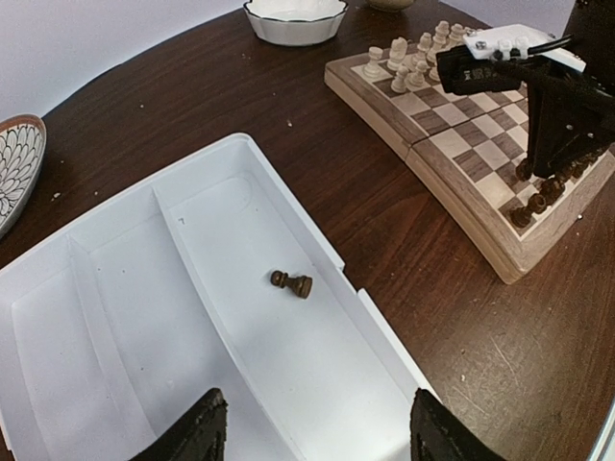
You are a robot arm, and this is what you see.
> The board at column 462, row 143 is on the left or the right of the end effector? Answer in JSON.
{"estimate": "right"}
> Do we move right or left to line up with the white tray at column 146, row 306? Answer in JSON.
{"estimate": "left"}
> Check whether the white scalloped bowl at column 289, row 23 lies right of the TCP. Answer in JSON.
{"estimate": false}
